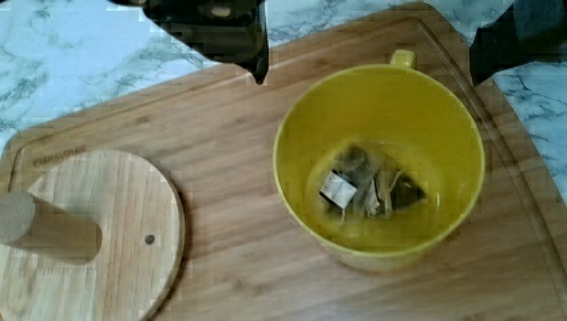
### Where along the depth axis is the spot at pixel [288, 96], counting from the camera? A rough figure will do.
~34 centimetres.

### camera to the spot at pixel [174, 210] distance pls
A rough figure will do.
~29 centimetres.

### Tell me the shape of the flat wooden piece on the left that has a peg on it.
It is round, like a disc.

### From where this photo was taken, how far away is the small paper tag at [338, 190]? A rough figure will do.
~27 centimetres.

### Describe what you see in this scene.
A yellow mug with what look like tea bags inside stands on a wooden board, which rests on a white and grey marbled surface. To the left is a round wooden piece with a cylindrical peg sticking up from it. Two dark gripper fingers reach in from the top of the view.

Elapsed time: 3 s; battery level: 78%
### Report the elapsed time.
The elapsed time is 3 s.

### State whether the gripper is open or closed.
It is open.

